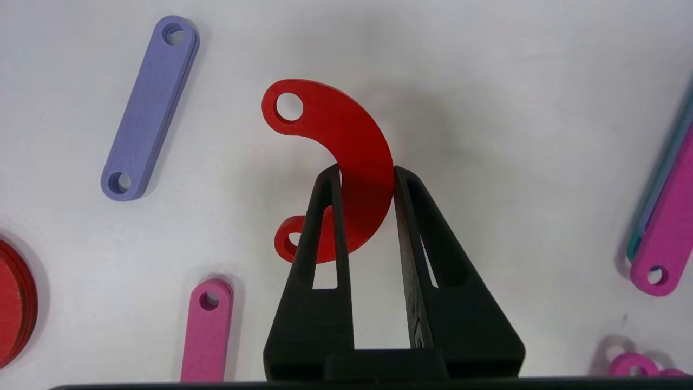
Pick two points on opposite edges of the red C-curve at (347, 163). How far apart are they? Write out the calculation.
Physical size ≈ 5.9 cm
Opposite edges: (294, 79), (383, 220)
Apparent size = sqrt((383 - 294)^2 + (220 - 79)^2) = 167 px
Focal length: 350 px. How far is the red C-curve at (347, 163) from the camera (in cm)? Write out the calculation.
Distance = focal length * physical size / apparent size = 350 * 5.9 / 167 = 12.4 cm
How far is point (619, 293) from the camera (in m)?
0.168
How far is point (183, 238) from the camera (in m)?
0.167
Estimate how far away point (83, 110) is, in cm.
16.7
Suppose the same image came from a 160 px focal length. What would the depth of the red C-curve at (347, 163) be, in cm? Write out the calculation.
Distance = focal length * physical size / apparent size = 160 * 5.9 / 167 = 5.7 cm
